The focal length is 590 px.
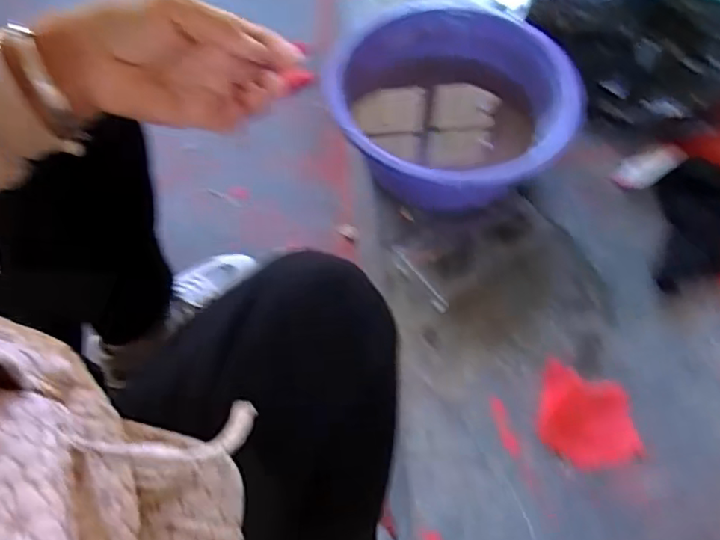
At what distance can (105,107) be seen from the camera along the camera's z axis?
0.345 meters

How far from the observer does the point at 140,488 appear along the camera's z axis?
12.76 inches

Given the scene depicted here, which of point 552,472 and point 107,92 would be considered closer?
point 107,92

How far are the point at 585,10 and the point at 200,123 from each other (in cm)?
62.1

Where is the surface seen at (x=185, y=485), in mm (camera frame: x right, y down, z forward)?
(-96, 119, 330)

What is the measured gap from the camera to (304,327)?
43.1 cm

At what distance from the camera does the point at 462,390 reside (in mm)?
616

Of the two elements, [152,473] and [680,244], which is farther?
[680,244]

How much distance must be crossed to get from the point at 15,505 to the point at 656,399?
1.928 feet

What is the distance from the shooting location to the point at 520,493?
57.0cm

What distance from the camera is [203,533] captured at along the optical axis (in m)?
0.322

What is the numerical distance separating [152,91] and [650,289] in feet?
1.923

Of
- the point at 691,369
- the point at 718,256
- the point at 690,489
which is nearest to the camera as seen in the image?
the point at 690,489

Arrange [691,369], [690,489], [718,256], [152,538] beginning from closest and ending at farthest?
[152,538] < [690,489] < [691,369] < [718,256]

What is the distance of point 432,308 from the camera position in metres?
0.661

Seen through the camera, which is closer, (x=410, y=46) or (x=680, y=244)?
(x=680, y=244)

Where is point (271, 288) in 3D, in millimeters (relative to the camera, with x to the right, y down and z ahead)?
(-63, 13, 424)

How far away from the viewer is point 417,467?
580 millimetres

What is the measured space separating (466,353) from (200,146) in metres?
0.605

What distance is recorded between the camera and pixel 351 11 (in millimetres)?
995

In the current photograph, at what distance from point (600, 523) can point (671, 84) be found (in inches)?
21.84

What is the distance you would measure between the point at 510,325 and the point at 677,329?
190 mm

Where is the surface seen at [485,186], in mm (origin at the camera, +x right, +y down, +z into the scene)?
(140, -93, 653)
